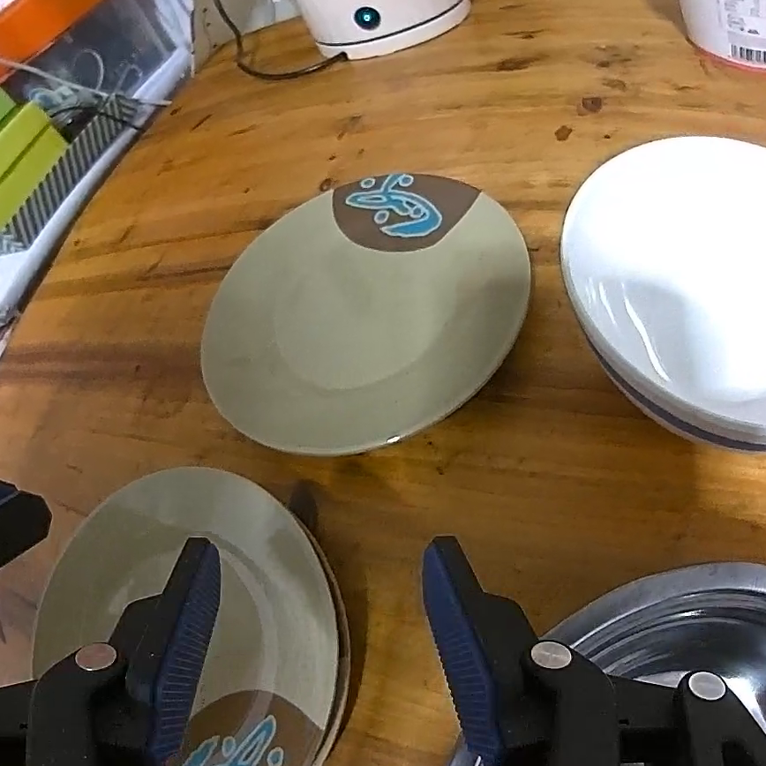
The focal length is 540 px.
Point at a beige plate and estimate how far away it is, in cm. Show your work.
Location: (354, 326)
Edges: (209, 392), (521, 236)
Apparent size = sqrt((521 - 209)^2 + (392 - 236)^2) = 349 px
Actual size ≈ 14.7 cm
Distance from the camera = focal length * actual size / apparent size = 540 * 14.7 / 349 = 22.7 cm
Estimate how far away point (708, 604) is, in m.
0.10
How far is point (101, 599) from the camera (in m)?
0.22
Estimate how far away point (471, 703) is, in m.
0.08
